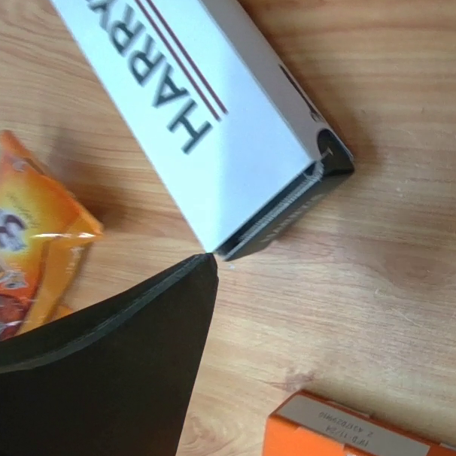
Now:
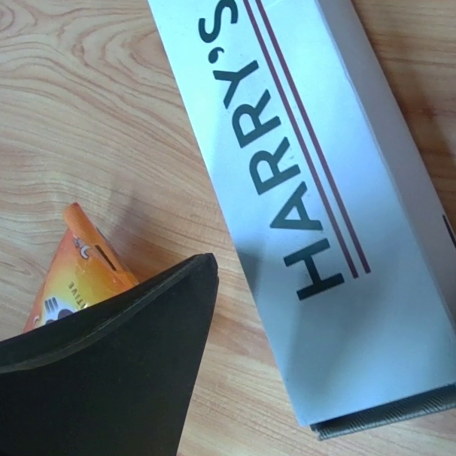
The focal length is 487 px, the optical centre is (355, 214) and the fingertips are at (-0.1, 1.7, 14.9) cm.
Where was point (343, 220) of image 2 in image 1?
[200, 80]
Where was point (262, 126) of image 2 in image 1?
[132, 33]
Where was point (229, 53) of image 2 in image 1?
out of view
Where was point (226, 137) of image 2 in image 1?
[109, 51]
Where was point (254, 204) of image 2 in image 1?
[139, 94]
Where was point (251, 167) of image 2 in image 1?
[130, 66]
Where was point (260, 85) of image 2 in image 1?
[123, 3]
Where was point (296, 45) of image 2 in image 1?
out of view
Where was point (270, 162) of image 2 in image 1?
[142, 58]
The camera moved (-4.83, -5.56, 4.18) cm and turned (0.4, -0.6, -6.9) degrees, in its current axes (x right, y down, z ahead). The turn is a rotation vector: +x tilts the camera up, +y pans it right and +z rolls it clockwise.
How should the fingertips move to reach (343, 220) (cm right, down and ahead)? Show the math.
Match in image 1: (200, 80)
Lens distortion: small
Without the rotation = (200, 80) rotated by (-0.4, 0.6, 6.9) degrees = (223, 67)
Parallax in y = 67 - 220 = -153 px
Pixels from centre = 67 - 214 = -147 px
Depth = (focal length × move down - pixels from centre × move ahead) / parallax = (487 × (-5.56) - (-147) × 4.18) / (-153) = (-2707.72 - (-614.46)) / (-153) = -2093.26 / (-153) = 13.7 cm
Right of the camera = (x - centre x) × depth / focal length = (343 - 355) × 13.7 / 487 = -0.3 cm
Down from the camera = (y - centre y) × depth / focal length = (220 - 214) × 13.7 / 487 = 0.2 cm
Offset = (right, down, depth) - fingertips = (-0.3, 0.2, 13.7) - (-0.1, 1.7, 14.9) = (-0.2, -1.5, -1.2) cm
Between the fingers? no
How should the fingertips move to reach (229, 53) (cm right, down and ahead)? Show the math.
Match in image 1: out of view, so can't triangulate
Depth ≈ 14.8 cm
Right of the camera = (x - centre x) × depth / focal length = (229 - 355) × 14.8 / 487 = -3.8 cm
Down from the camera = (y - centre y) × depth / focal length = (53 - 214) × 14.8 / 487 = -4.9 cm
Offset = (right, down, depth) - fingertips = (-3.8, -4.9, 14.8) - (-0.1, 1.7, 14.9) = (-3.7, -6.6, -0.1) cm
Between the fingers? no
